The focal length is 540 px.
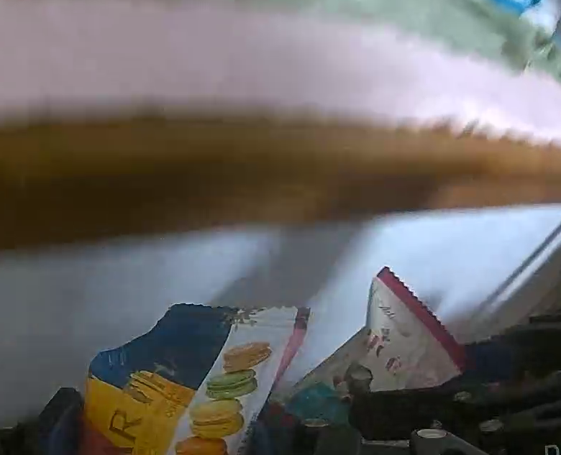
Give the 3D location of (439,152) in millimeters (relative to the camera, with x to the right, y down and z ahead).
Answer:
(79, -37, 254)

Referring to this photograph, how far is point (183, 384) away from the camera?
127 mm

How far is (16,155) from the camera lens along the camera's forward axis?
132mm

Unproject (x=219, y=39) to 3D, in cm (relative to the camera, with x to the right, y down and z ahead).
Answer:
(-2.2, -7.4, 20.2)

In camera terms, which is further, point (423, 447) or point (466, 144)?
point (466, 144)

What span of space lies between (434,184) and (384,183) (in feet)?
0.13

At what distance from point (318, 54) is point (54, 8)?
4.58 inches

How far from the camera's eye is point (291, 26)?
0.25m

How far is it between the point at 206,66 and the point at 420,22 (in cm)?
25.9

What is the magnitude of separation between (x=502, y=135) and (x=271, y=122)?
0.17 metres

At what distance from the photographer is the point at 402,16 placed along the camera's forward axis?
0.37m

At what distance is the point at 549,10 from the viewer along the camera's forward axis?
2.125 feet

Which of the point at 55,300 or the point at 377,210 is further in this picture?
the point at 377,210

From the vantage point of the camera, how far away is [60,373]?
0.991 ft

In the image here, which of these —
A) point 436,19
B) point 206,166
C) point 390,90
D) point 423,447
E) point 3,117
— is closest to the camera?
point 423,447

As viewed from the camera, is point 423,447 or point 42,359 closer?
point 423,447

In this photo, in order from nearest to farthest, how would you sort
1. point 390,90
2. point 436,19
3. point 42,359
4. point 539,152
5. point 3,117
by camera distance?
point 3,117 → point 390,90 → point 42,359 → point 539,152 → point 436,19

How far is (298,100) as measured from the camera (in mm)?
195

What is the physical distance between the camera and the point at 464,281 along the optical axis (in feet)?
1.93

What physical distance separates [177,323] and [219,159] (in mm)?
60

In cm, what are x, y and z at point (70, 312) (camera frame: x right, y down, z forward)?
(-11.0, 4.4, 26.4)

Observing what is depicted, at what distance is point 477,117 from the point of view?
0.28 metres

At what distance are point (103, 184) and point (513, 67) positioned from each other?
1.378 feet
